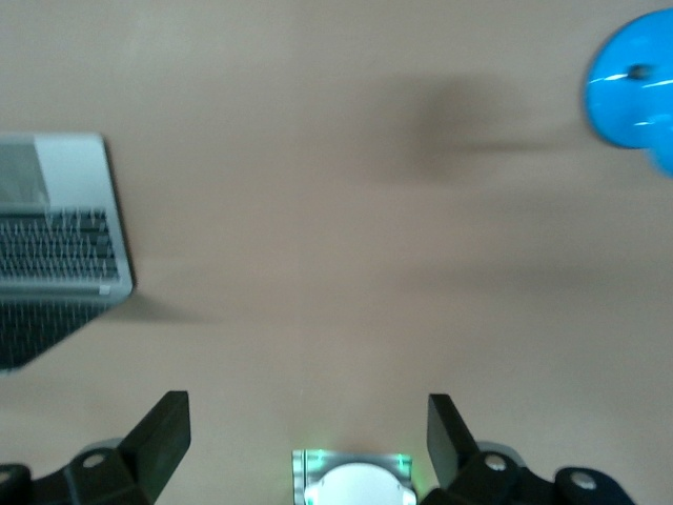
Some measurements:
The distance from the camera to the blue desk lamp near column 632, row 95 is 0.442 m.
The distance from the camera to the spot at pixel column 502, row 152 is 0.483 m.
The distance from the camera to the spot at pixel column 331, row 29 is 0.444 m.
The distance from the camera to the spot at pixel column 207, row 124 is 0.486 m.
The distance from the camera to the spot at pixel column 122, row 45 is 0.459 m.
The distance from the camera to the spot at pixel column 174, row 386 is 0.632 m.
